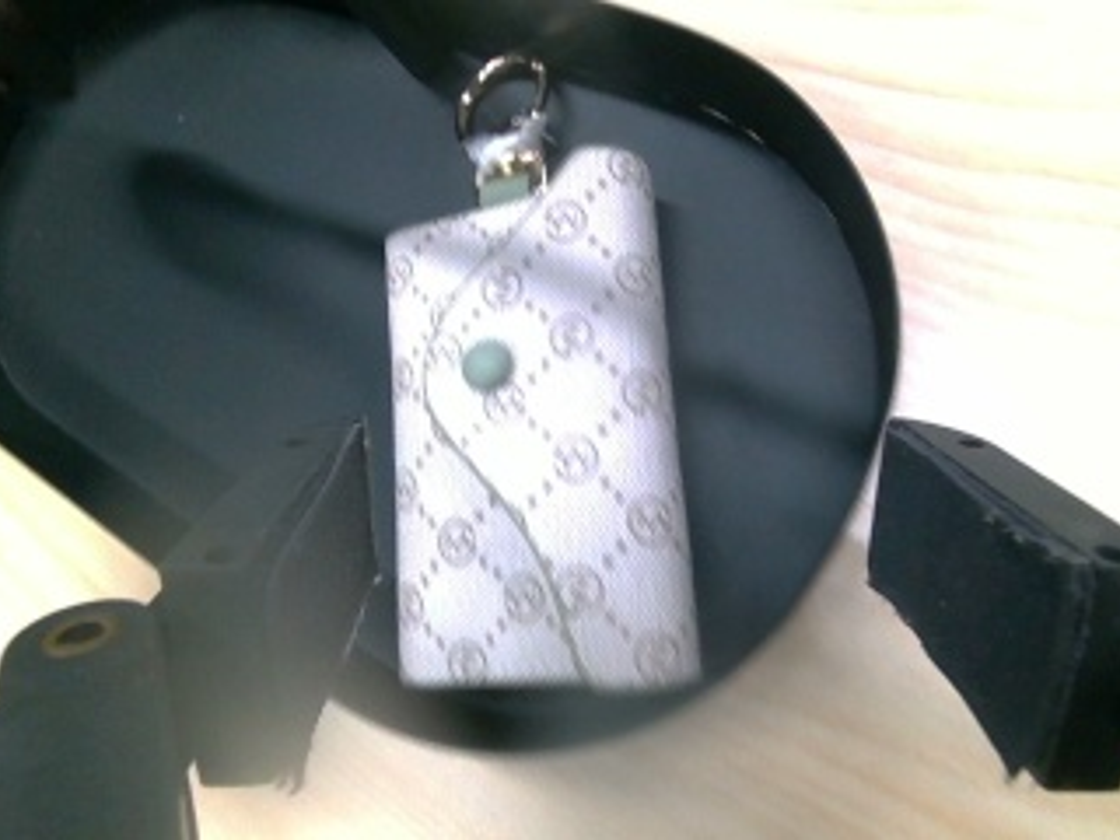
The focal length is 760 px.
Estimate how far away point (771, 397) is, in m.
0.16
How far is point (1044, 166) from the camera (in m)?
0.15
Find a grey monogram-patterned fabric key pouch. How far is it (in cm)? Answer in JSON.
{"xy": [544, 544], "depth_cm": 14.6}
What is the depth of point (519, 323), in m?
0.15
